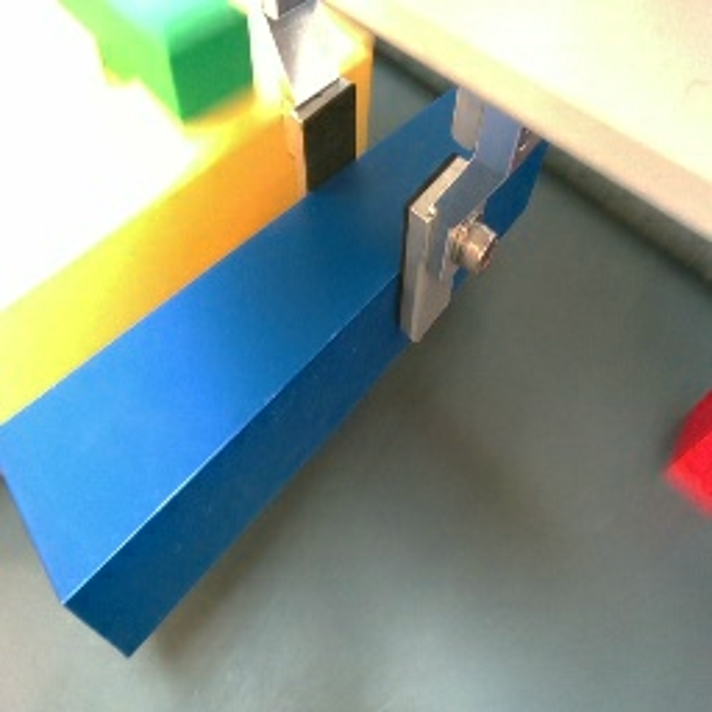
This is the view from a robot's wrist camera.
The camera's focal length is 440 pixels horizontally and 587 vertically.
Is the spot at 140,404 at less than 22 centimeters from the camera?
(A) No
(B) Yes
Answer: B
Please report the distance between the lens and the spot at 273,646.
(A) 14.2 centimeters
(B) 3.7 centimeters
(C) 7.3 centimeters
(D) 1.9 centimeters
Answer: A
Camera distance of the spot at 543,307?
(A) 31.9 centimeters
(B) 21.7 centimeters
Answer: B
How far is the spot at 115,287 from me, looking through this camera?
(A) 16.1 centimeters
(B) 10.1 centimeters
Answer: A
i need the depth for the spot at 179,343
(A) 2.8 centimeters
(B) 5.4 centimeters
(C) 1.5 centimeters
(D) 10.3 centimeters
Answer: D
